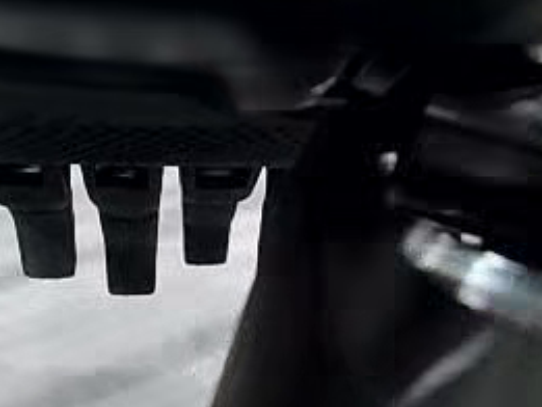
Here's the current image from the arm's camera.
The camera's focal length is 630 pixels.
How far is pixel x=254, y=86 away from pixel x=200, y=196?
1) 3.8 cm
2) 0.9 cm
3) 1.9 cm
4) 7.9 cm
4)

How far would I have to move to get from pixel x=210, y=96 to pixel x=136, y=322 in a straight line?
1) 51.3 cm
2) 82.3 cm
1)

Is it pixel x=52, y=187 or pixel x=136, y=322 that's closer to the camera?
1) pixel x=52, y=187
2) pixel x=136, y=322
1)

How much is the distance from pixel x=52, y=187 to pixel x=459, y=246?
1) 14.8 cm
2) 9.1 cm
2)

